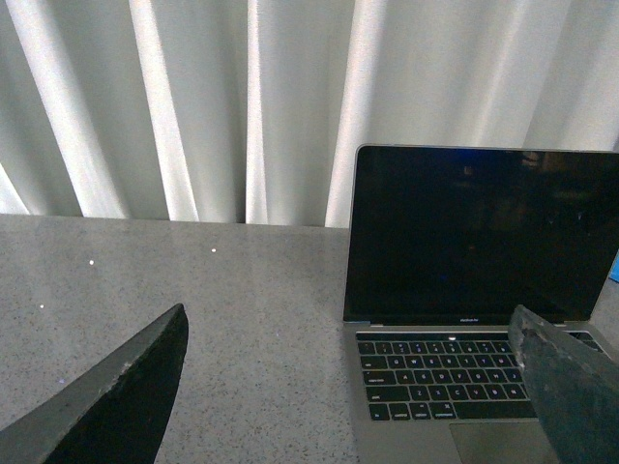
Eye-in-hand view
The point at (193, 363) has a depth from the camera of forty centimetres.
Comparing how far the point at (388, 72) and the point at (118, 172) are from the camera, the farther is the point at (118, 172).
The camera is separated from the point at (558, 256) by forty-three centimetres.
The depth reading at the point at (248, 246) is fifty-nine centimetres.
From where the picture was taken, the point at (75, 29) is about forty-nine centimetres away.
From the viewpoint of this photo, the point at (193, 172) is fifty-eight centimetres away.
